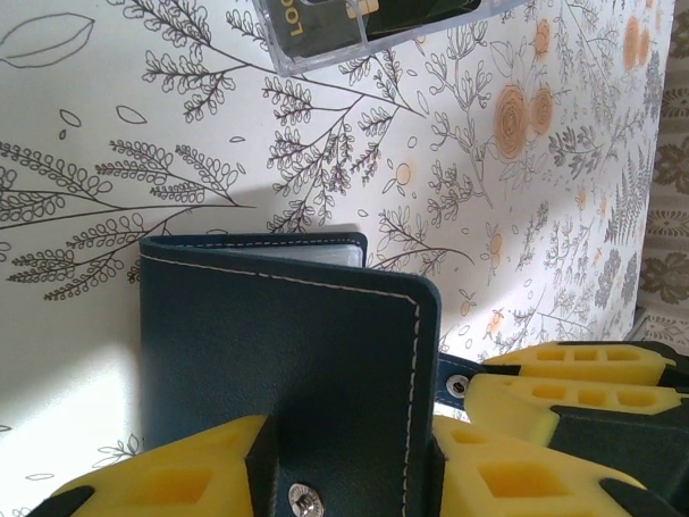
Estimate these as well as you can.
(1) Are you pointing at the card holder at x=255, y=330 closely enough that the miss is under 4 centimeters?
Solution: Yes
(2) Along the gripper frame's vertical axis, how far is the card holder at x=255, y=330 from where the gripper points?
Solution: Up 2.2 centimeters
